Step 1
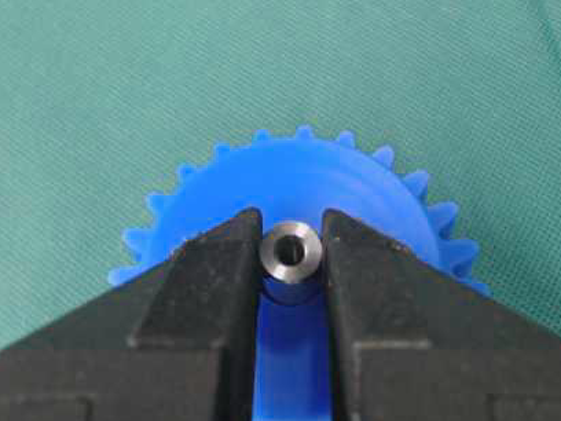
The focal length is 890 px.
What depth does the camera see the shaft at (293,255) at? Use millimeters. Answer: 148
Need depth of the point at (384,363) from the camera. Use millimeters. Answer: 93
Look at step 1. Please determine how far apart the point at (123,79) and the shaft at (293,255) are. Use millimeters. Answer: 112
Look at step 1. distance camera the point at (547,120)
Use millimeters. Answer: 227
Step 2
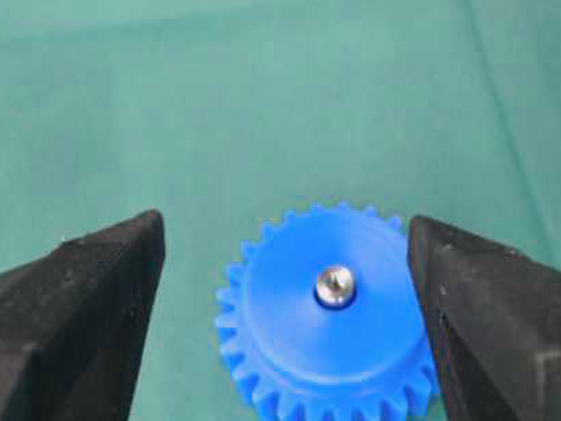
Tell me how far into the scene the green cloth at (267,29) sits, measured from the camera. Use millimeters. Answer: 382
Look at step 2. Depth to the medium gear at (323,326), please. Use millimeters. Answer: 270
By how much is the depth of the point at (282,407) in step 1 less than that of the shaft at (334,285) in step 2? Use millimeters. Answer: 115
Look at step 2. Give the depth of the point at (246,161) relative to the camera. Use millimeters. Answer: 351
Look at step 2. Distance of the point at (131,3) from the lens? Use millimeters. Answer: 394
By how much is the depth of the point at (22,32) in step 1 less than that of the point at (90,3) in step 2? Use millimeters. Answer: 147
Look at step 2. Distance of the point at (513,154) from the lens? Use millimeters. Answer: 344
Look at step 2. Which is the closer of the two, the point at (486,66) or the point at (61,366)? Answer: point at (61,366)
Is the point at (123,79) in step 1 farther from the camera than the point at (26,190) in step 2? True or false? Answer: False
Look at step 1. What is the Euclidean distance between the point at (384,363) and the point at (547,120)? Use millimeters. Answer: 152
